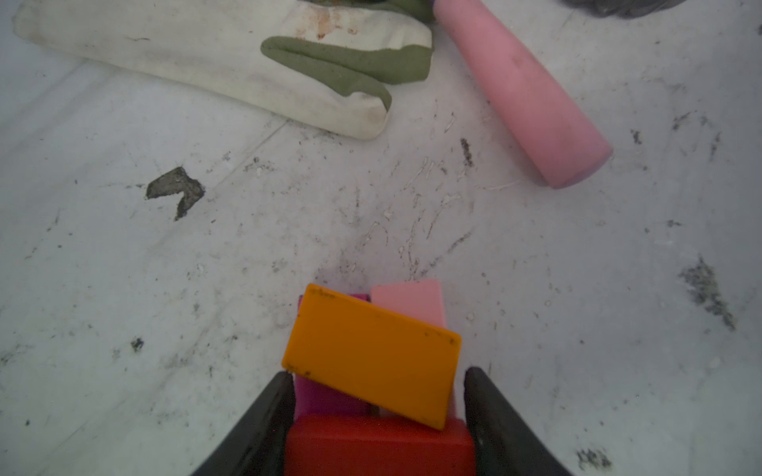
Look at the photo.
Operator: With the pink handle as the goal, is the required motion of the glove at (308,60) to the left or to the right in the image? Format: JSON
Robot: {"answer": "right"}
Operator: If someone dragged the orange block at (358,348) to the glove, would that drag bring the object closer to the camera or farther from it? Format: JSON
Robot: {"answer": "farther"}
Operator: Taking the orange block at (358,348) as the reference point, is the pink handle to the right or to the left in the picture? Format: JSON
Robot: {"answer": "right"}
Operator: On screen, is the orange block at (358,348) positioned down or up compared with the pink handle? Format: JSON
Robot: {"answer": "down"}
